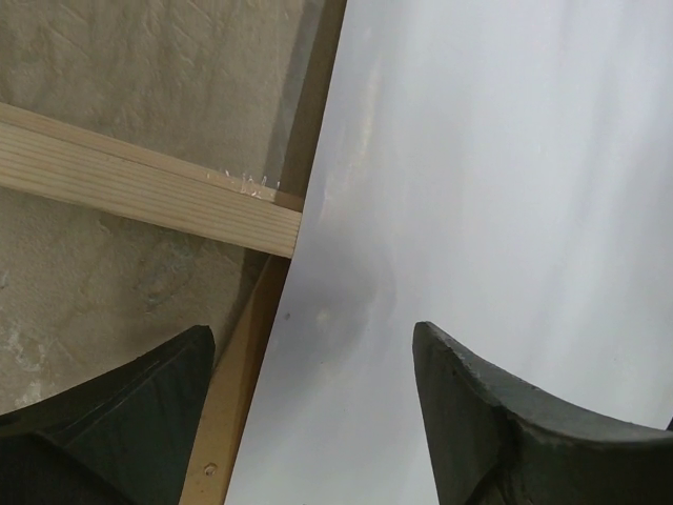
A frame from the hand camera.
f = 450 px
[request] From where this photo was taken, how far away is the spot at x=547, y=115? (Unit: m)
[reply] Somewhere near 0.207 meters.
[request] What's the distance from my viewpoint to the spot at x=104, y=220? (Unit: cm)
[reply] 13.7 centimeters.
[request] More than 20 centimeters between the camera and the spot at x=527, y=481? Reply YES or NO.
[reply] NO.
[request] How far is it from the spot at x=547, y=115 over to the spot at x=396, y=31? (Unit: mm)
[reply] The distance is about 88 millimeters.
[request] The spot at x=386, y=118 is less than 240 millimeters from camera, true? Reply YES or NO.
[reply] YES.
